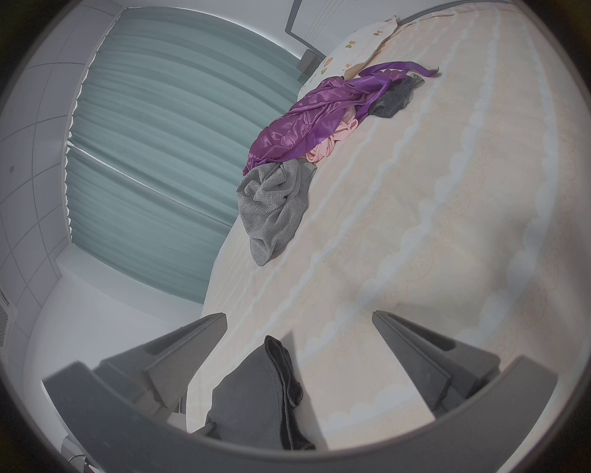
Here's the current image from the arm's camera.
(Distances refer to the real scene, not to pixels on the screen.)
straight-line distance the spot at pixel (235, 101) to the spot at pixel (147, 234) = 172.5 centimeters
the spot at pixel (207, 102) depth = 96.8 centimeters
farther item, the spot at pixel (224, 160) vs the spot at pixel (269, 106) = the spot at pixel (224, 160)
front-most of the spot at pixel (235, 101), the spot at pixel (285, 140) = the spot at pixel (285, 140)
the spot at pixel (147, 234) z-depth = 148.2 centimeters
